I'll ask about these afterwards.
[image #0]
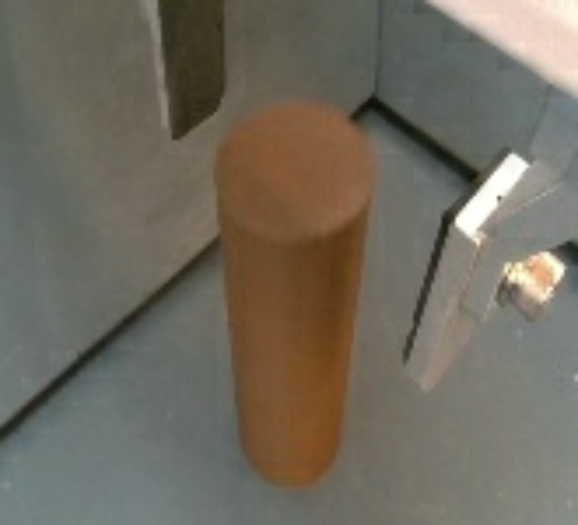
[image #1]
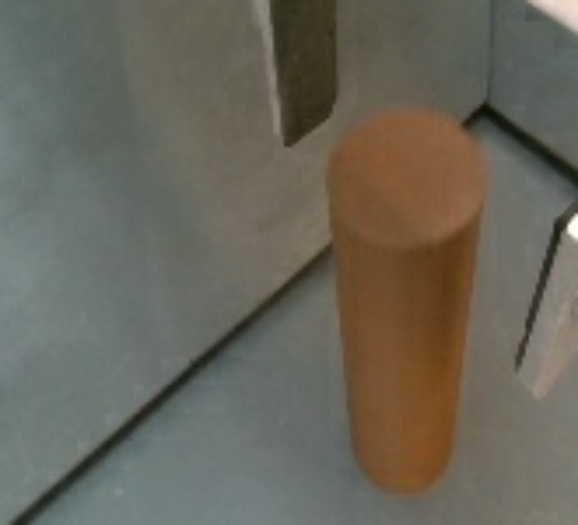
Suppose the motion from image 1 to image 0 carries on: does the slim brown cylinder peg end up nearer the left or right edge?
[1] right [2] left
2
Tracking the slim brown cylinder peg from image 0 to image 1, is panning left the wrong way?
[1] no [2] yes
2
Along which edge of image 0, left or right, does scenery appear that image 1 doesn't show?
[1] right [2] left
1
